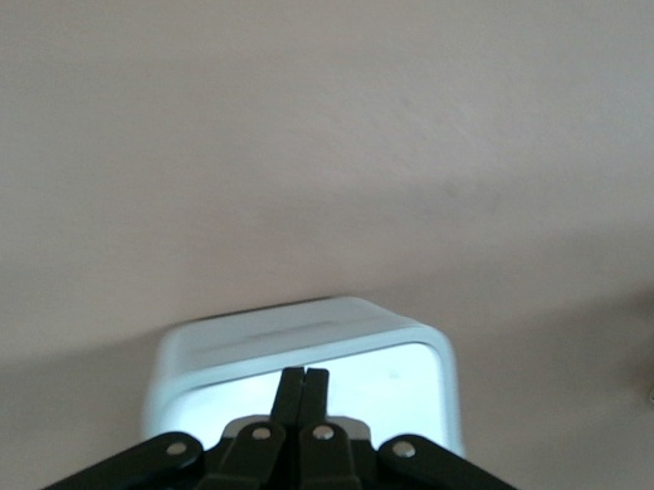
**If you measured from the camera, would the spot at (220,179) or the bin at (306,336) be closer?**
The bin at (306,336) is closer.

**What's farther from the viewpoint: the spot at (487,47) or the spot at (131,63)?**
The more distant is the spot at (487,47).

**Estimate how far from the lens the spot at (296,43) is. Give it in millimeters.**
It's roughly 328 mm from the lens.

